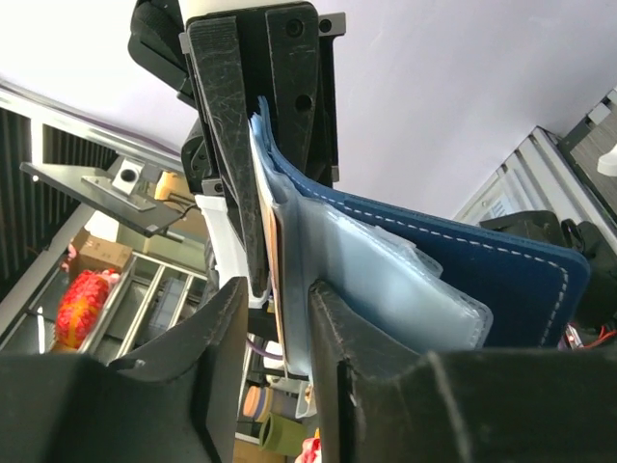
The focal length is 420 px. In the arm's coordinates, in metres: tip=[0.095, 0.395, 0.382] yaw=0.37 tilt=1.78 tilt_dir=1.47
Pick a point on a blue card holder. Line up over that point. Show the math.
Blue card holder: at (523, 275)
Going straight down, the gripper lands at: (287, 291)
Offset right in the image ≈ 0.045 m
Offset up in the image ≈ -0.024 m, ignoring height (the point only appears above the landing spot because of the viewpoint)
Image right, in the arm's axes = (cos(yaw), sin(yaw)) = (cos(0.37), sin(0.37)) = (0.932, 0.362)
Image up, in the arm's axes = (-sin(yaw), cos(yaw)) = (-0.362, 0.932)
Move = offset right × image right + offset up × image up = 0.045 × (0.932, 0.362) + (-0.024) × (-0.362, 0.932) = (0.051, -0.006) m
New position = tip + move = (0.095, 0.395) + (0.051, -0.006) = (0.146, 0.389) m
Length of the move = √(0.051² + (-0.006)²) = 0.051 m
Lined up before moving (within 0.02 m)? 0.051 ≥ 0.02, so no
